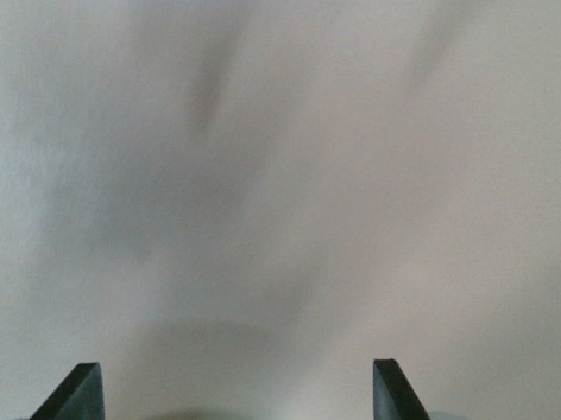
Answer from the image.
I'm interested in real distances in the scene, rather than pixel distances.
point (x=346, y=245) to point (x=156, y=37) straight line: 15 centimetres
point (x=479, y=250) depth: 30 centimetres
depth at point (x=307, y=0): 19 centimetres
point (x=346, y=245) distance to camera: 27 centimetres
larger camera distance point (x=382, y=320) or point (x=506, y=127): Point (x=382, y=320)
closest to lens, point (x=156, y=37) or point (x=309, y=396): Point (x=156, y=37)
